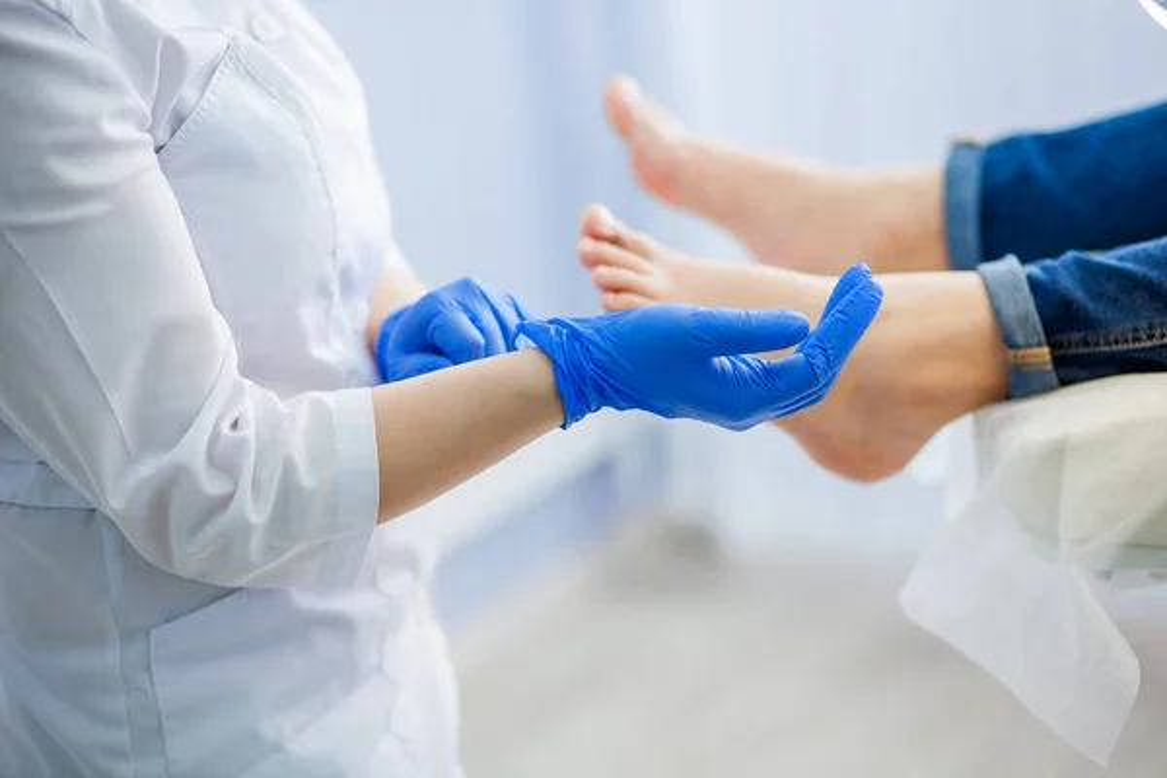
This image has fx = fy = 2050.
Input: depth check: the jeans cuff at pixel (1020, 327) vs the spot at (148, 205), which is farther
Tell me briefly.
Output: The jeans cuff at pixel (1020, 327), it's more distant.
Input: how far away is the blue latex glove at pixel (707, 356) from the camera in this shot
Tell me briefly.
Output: About 117.9cm from the camera.
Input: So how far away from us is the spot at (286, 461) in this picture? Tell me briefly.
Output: I'd estimate 115.1cm.
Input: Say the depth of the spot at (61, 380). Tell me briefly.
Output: It's 112.0cm away.
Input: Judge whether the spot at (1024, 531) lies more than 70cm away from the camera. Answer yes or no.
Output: Yes
